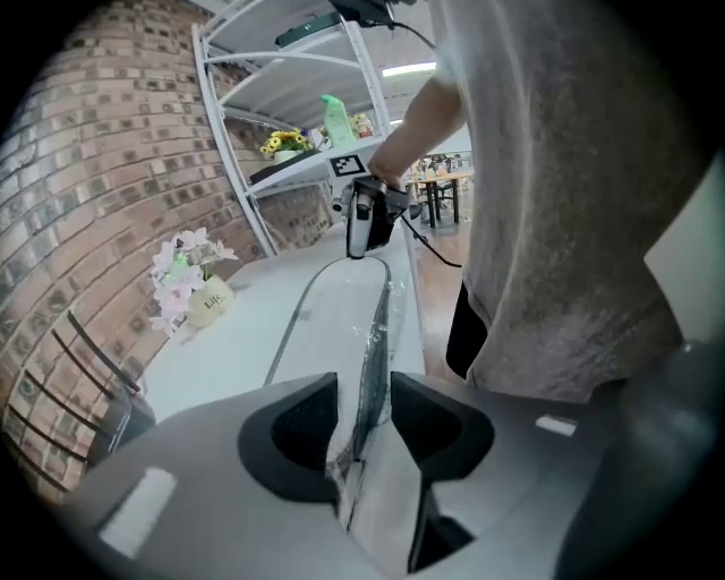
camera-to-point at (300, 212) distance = 102.6 cm
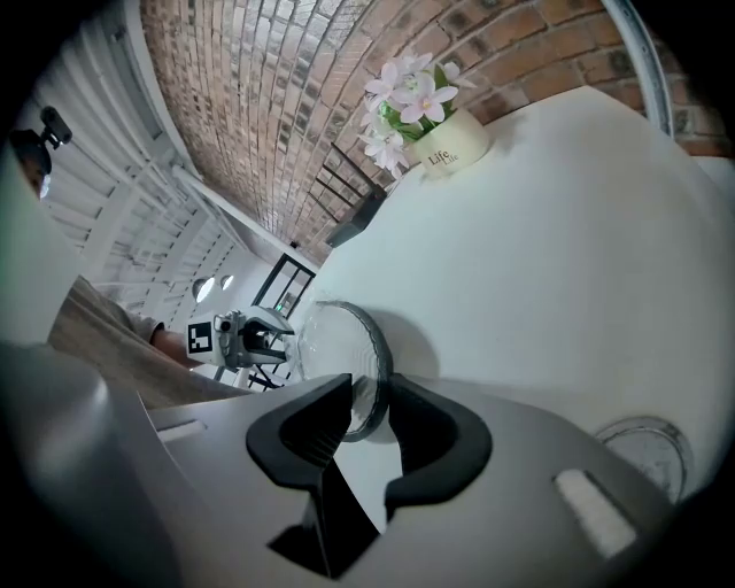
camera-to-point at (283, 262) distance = 174.7 cm
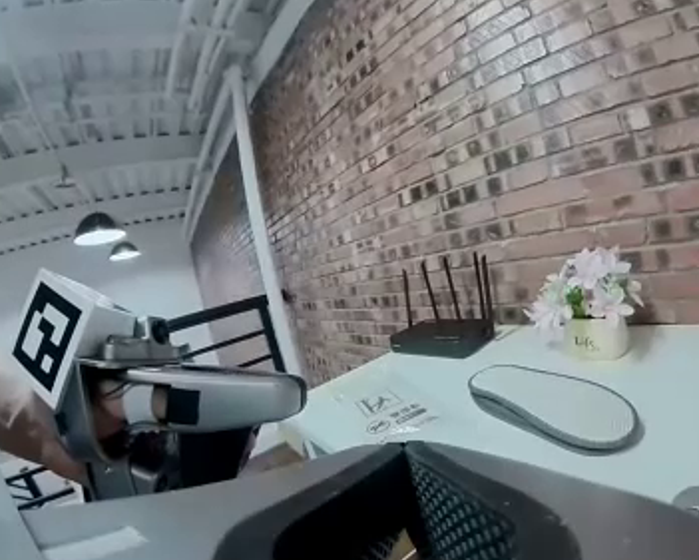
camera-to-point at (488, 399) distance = 40.7 cm
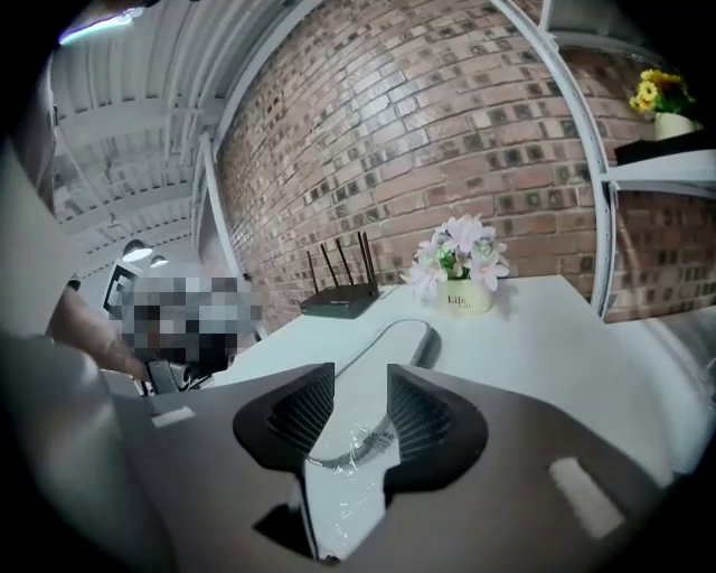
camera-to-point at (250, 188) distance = 102.9 cm
